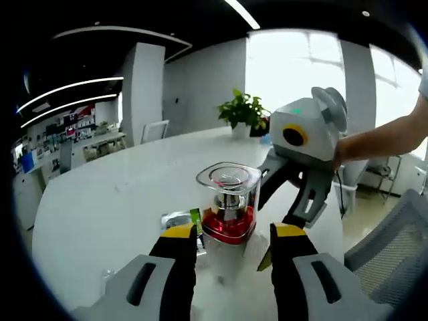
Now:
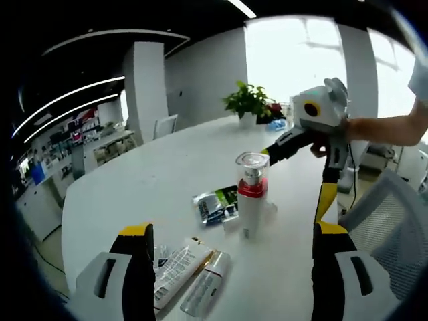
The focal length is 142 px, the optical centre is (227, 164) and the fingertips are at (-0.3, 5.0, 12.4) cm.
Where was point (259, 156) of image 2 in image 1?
[243, 171]
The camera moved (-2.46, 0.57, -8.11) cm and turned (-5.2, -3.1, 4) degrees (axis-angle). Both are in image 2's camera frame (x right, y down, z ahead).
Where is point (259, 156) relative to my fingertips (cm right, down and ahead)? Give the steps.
In image 1: (243, 171)
Lens distortion: small
Without the rotation = (243, 171) rotated by (5.2, 3.1, -4) degrees = (251, 157)
Disparity in x = 251 − 259 = -8 px, too small to triangulate
Depth by eye ≈ 18.1 cm
Right of the camera = (x − centre x) × depth / focal length = (259 − 227) × 18.1 / 142 = 4.1 cm
Down from the camera = (y − centre y) × depth / focal length = (156 − 164) × 18.1 / 142 = -1.0 cm
Offset = (right, down, depth) − fingertips = (4.1, -1.0, 18.1) − (-0.3, 5.0, 12.4) = (4.4, -6.0, 5.7) cm
Between the fingers? no
